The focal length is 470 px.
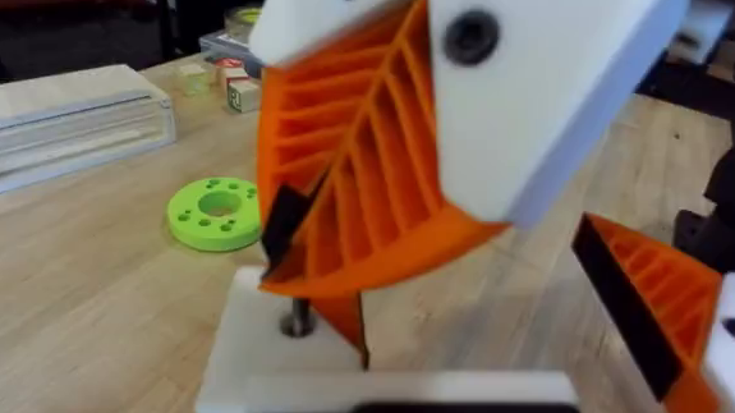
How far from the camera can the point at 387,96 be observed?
0.123 m

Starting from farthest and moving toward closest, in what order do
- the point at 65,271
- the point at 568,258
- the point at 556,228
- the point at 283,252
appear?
the point at 556,228, the point at 568,258, the point at 65,271, the point at 283,252

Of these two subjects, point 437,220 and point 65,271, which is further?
point 65,271

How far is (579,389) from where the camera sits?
0.331m

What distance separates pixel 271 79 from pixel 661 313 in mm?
144

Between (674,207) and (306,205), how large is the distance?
552 mm

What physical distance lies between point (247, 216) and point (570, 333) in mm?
283

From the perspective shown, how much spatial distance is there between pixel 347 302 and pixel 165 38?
2.885 metres

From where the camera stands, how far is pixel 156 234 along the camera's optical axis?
399 millimetres

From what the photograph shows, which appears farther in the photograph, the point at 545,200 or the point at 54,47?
the point at 54,47

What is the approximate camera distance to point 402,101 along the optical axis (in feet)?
0.379

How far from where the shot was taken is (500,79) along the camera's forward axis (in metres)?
0.096

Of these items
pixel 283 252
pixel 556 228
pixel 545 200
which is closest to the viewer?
pixel 545 200

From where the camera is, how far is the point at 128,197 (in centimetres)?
43.3

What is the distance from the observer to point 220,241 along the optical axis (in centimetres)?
38.1

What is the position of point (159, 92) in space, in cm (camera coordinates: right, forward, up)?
(-22.2, 49.4, 12.1)

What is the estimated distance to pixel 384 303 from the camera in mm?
371

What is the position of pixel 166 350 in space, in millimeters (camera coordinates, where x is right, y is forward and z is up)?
(-136, 312, -98)

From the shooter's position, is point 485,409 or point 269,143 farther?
point 269,143

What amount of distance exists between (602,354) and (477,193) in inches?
12.88

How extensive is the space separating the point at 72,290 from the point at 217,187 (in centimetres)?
14.5

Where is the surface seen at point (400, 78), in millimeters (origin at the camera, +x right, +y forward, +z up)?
(8, 118, 32)

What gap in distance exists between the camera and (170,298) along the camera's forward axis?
0.347 meters
